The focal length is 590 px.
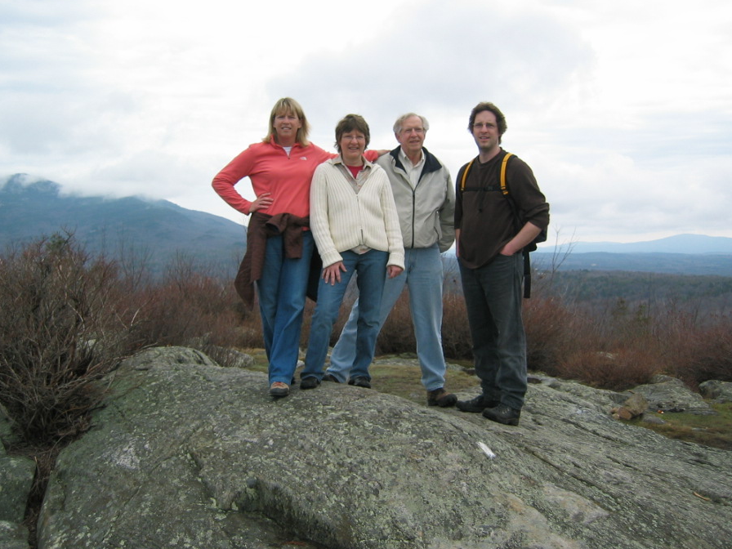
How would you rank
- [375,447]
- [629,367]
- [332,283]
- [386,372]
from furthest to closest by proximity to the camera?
[629,367]
[386,372]
[332,283]
[375,447]

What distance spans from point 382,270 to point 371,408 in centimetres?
105

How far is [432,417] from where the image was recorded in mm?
3736

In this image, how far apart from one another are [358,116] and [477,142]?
35.4 inches

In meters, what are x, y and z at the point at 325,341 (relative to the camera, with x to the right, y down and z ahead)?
(-0.29, 0.47, 4.17)

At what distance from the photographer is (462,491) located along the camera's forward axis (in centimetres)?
313

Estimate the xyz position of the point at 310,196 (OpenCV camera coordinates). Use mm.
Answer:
(-385, -545, 4106)

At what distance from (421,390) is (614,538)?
2.84 m

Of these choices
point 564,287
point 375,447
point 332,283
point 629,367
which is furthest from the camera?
point 564,287

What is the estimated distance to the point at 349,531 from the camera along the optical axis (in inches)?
113

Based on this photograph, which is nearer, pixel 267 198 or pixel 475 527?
pixel 475 527

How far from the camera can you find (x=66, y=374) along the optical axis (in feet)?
13.1

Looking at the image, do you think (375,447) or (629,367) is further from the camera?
(629,367)

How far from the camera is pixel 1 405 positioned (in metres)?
3.94

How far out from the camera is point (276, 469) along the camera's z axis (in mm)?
3167

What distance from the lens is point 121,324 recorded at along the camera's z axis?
4.43 m

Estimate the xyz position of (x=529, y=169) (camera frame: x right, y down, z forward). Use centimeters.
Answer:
(117, -75, 420)

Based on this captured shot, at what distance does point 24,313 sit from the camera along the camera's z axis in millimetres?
3993

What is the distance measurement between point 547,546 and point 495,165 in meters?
2.54

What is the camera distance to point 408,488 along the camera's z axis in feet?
10.2

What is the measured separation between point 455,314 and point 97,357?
651cm

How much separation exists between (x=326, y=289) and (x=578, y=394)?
4.29m

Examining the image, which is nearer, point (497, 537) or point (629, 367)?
point (497, 537)
